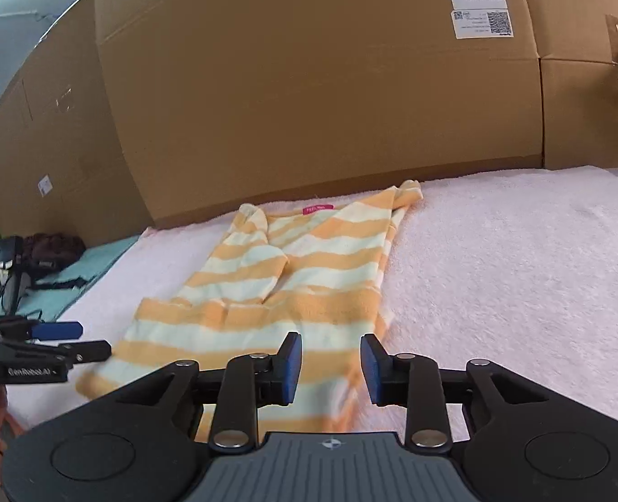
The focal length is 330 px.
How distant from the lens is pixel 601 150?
13.35 inches

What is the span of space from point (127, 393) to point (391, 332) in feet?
0.572

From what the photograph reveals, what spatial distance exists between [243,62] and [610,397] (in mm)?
500

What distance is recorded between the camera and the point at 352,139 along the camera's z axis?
0.432 m

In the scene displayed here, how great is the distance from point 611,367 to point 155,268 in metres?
0.499

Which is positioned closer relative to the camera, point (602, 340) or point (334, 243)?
point (602, 340)

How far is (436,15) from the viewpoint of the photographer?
315mm

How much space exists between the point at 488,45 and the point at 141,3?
502mm

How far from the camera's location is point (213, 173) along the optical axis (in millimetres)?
504

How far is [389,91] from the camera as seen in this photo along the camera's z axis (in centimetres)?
38.4

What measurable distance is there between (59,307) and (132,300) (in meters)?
0.220

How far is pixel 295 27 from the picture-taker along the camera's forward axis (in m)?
0.364

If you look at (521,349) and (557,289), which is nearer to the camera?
(521,349)

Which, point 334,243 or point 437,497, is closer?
point 437,497

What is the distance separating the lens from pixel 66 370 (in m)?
0.195

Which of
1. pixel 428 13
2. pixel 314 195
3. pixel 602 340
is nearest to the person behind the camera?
pixel 602 340

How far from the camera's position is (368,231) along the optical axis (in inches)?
12.56

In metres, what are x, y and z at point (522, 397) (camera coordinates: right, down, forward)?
(0.050, 0.035, 0.063)

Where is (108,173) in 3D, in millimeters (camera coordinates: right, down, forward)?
(-414, -159, 601)

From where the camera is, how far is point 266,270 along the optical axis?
30.0cm

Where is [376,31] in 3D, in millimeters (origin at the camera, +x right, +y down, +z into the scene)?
(77, -268, 345)

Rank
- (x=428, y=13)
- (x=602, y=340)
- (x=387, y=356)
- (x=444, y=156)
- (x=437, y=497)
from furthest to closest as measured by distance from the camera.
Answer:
(x=444, y=156)
(x=428, y=13)
(x=602, y=340)
(x=387, y=356)
(x=437, y=497)

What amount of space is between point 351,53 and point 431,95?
4.41 inches
